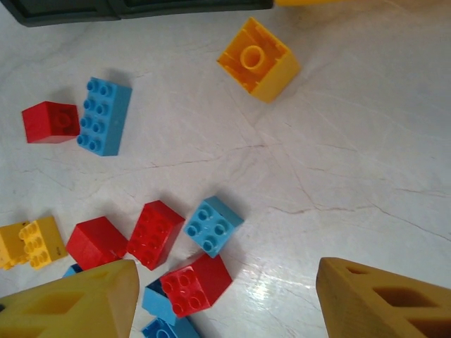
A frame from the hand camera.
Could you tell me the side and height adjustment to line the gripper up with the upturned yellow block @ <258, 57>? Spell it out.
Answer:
right by two centimetres; up by six centimetres
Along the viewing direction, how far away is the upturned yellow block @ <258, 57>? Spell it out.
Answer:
sixteen centimetres
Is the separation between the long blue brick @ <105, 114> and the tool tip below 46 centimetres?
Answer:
yes
